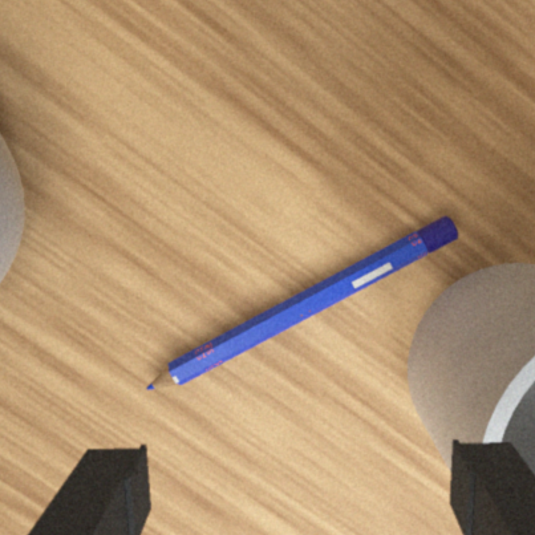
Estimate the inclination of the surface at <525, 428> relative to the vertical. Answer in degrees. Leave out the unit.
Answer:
90
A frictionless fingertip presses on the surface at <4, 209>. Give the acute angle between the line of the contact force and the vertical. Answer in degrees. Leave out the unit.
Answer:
87
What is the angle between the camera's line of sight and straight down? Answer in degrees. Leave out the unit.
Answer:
7
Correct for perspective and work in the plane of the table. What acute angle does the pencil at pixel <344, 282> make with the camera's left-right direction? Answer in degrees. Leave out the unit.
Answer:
29
